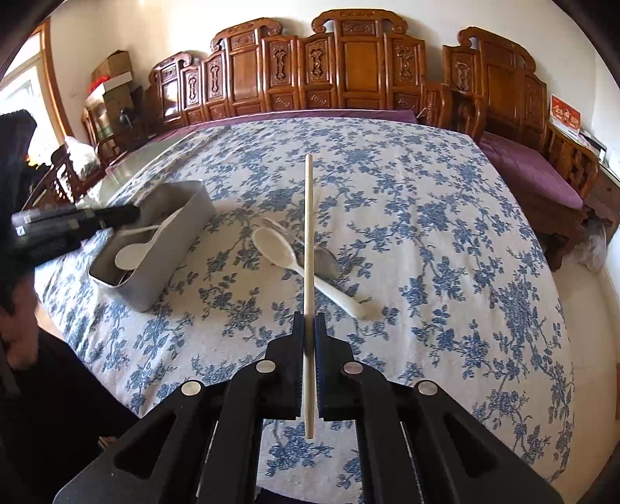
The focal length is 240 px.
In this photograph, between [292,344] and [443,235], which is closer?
[292,344]

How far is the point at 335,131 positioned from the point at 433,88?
0.536 m

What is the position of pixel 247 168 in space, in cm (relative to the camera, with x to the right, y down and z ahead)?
(-12.1, -18.7, 44.1)

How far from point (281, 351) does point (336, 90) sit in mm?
1390

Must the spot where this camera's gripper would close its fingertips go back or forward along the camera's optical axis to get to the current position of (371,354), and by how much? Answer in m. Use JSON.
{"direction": "forward", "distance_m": 0.062}

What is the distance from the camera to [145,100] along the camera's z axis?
4.417 ft

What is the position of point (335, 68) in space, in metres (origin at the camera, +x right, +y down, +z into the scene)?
(0.146, -1.056, 0.980)

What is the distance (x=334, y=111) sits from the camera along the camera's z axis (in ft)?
3.438

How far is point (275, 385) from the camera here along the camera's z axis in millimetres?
69

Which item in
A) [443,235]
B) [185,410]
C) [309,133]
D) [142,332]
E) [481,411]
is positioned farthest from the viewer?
[309,133]

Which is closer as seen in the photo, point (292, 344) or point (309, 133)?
point (292, 344)

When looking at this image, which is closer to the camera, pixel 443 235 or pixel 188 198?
pixel 443 235

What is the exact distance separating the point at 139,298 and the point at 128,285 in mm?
25

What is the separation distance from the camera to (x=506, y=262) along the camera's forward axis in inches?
9.12

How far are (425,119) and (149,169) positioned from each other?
1134 mm

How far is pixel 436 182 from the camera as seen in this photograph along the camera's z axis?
13.96 inches

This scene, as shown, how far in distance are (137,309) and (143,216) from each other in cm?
17.4

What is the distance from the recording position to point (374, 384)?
6.4cm

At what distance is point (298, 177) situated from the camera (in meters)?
0.395

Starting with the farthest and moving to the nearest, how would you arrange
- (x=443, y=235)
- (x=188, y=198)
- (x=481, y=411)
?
(x=188, y=198), (x=443, y=235), (x=481, y=411)

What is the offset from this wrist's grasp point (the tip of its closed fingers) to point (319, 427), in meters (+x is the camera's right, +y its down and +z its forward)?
(0.008, 0.094, 0.025)

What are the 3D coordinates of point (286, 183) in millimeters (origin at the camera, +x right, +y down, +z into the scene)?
(-37, -130, 385)

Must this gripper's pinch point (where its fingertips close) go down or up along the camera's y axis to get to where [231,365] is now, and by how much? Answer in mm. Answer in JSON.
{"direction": "down", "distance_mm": 58}

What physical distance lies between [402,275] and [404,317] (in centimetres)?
5.1

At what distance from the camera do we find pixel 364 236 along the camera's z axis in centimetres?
28.5

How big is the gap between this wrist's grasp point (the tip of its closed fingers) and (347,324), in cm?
9.4

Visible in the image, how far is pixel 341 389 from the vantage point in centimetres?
6.7
